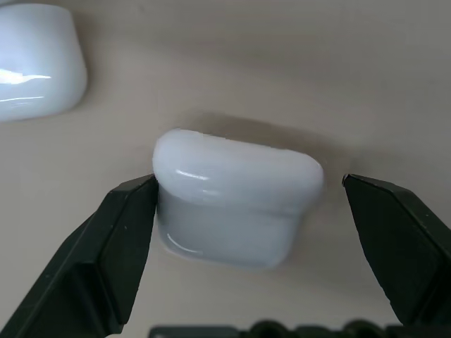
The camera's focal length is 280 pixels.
Question: How wide do my fingers need to spread to hold the white case? Answer in centimeters.
Answer: 4.7 cm

